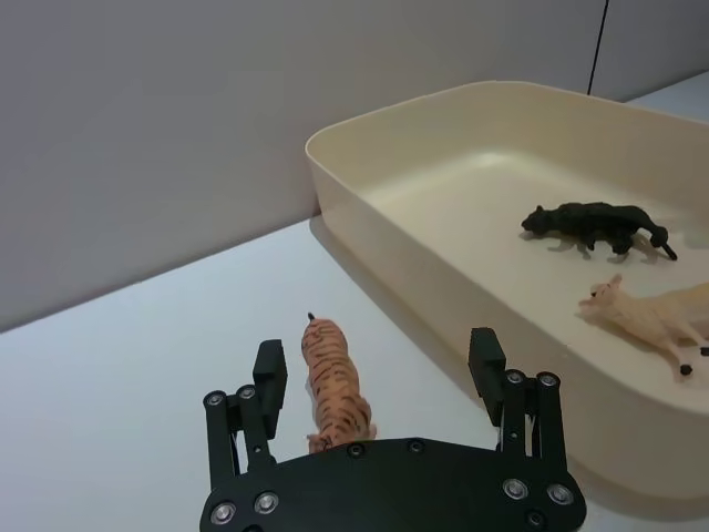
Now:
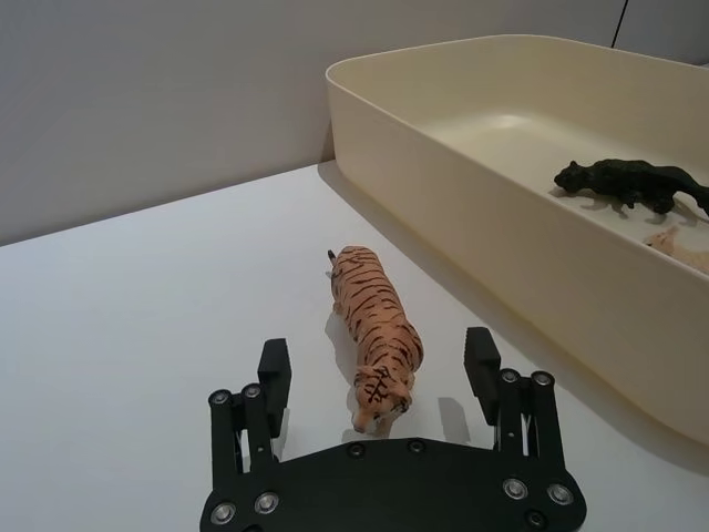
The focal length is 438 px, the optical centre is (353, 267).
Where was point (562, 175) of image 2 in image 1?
[529, 220]
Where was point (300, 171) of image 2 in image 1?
[292, 228]
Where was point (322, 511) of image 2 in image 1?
on the gripper
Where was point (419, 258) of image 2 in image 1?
[392, 312]
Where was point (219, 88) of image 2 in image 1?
[213, 168]
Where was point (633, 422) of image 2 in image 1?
[568, 465]
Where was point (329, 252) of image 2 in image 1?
[309, 314]
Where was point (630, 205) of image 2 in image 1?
[591, 247]
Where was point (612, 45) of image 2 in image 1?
[592, 73]
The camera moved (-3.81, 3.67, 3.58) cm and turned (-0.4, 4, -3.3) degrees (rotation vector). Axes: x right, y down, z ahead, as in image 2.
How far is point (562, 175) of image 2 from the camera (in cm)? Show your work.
In image 1: (529, 220)
Lens distortion: small
With the camera's turn undone = (529, 220) rotated by (0.4, -4, 3.3) degrees = (497, 227)
Parallax in x = 497 - 562 = -65 px
Pixels from centre = 497 - 353 = 144 px
Depth = (focal length × move right - pixels from centre × move ahead) / parallax = (438 × (-3.81) - 144 × 3.58) / (-65) = (-1668.78 - 515.52) / (-65) = -2184.3 / (-65) = 33.6 cm
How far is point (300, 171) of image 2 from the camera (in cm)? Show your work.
In image 1: (292, 228)
Lens distortion: small
With the camera's turn undone = (292, 228) rotated by (0.4, -4, 3.3) degrees = (263, 220)
Parallax in y = 220 - 171 = 49 px
Pixels from centre = 220 - 267 = -47 px
Depth = (focal length × move down - pixels from centre × move ahead) / parallax = (438 × 3.67 - (-47) × 3.58) / 49 = (1607.46 - (-168.26)) / 49 = 1775.72 / 49 = 36.2 cm
